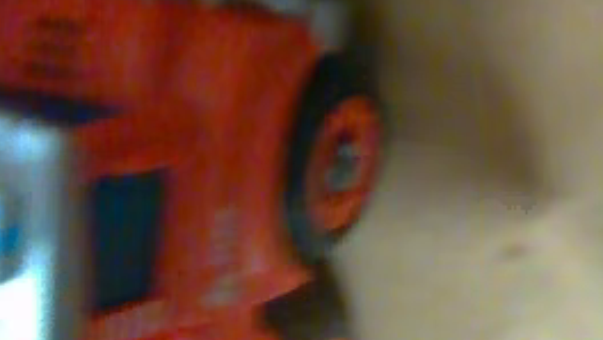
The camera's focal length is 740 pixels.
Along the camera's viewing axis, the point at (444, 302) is 0.142 m out.
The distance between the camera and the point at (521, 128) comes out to 0.130 m.
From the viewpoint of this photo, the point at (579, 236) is 0.128 m away.
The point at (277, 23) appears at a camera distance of 0.120 m.
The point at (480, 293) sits 0.139 m from the camera.
